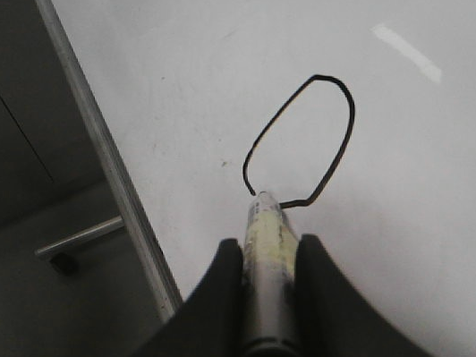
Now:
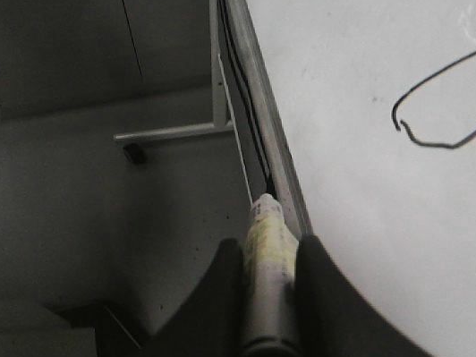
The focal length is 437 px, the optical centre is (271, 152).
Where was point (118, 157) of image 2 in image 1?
[47, 272]
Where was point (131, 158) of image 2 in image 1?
[61, 271]
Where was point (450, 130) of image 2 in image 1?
[300, 182]
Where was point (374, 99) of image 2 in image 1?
[224, 163]
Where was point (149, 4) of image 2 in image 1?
[38, 106]
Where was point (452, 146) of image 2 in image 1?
[306, 201]
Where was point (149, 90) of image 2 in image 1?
[65, 192]
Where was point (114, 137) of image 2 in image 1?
[36, 252]
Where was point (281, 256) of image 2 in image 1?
moved
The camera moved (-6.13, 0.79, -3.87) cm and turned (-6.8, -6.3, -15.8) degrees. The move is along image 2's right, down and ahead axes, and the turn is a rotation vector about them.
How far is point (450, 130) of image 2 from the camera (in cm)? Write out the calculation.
Match in image 1: (300, 182)
Lens distortion: small
Without the rotation = (300, 182) rotated by (6.8, 6.3, 15.8) degrees = (346, 144)
Parallax in x = 346 - 450 = -104 px
Pixels from centre = 346 - 271 = 75 px
Depth = (focal length × move right - pixels from centre × move ahead) / parallax = (437 × (-6.13) - 75 × (-3.87)) / (-104) = (-2678.81 - (-290.25)) / (-104) = -2388.56 / (-104) = 23.0 cm
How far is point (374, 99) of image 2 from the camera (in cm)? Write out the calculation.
Match in image 1: (224, 163)
Lens distortion: small
Without the rotation = (224, 163) rotated by (6.8, 6.3, 15.8) degrees = (277, 105)
Parallax in x = 277 - 374 = -97 px
Pixels from centre = 277 - 271 = 6 px
Depth = (focal length × move right - pixels from centre × move ahead) / parallax = (437 × (-6.13) - 6 × (-3.87)) / (-97) = (-2678.81 - (-23.22)) / (-97) = -2655.59 / (-97) = 27.4 cm
